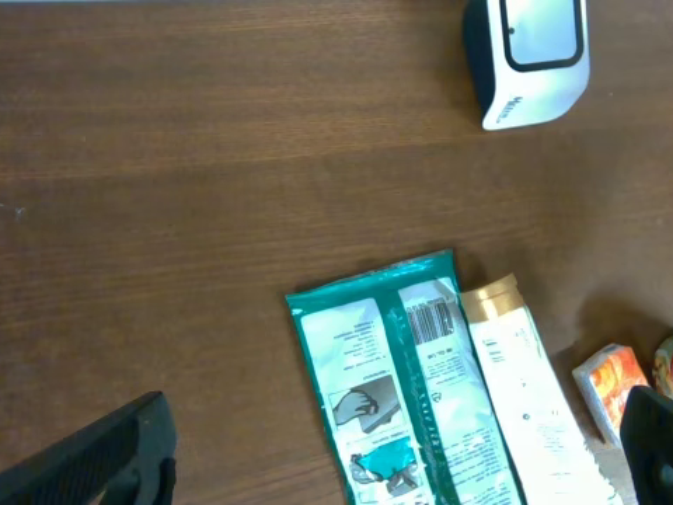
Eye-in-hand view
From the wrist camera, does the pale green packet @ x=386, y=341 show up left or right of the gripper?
Left
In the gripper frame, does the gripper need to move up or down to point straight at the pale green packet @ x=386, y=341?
Down
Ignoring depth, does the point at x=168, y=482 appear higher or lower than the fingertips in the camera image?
Lower
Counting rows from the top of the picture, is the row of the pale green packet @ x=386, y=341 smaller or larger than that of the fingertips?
Smaller
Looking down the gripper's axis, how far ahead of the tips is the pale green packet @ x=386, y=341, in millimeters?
~224 mm
